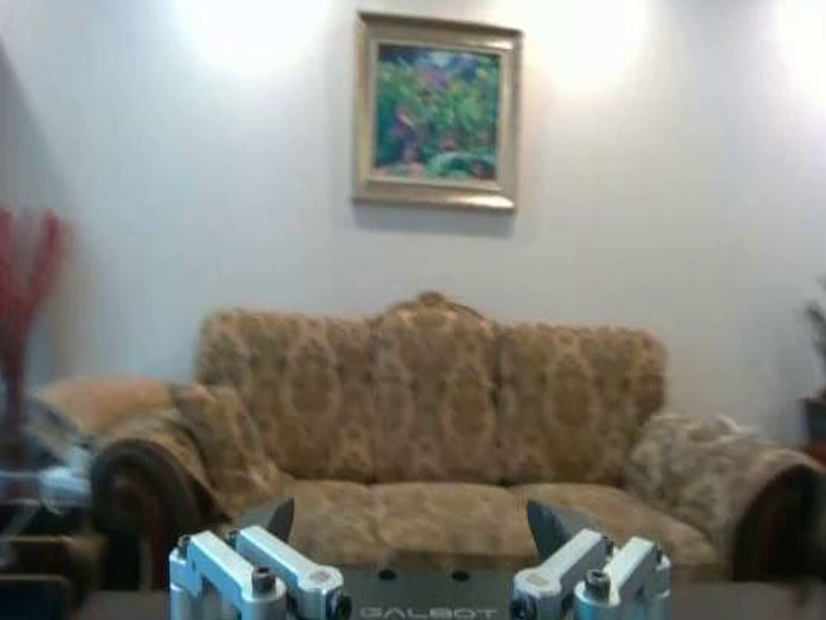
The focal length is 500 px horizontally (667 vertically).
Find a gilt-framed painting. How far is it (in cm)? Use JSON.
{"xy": [438, 112], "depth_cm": 237.1}
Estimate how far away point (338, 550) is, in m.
1.453
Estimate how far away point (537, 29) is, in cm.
239.1
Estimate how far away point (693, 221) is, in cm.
247.0
